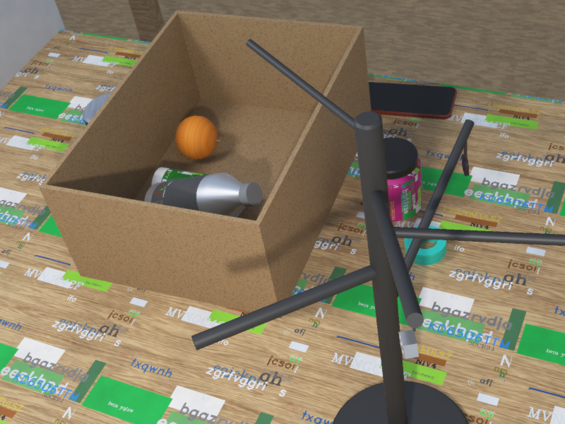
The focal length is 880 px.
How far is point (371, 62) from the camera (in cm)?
305.7
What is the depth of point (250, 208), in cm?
125.7
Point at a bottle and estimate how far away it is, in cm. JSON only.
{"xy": [207, 193], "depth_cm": 112.1}
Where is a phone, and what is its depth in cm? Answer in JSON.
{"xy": [412, 100], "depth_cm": 136.7}
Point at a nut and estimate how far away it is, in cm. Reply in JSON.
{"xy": [408, 344], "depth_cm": 51.5}
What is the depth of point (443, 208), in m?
1.21
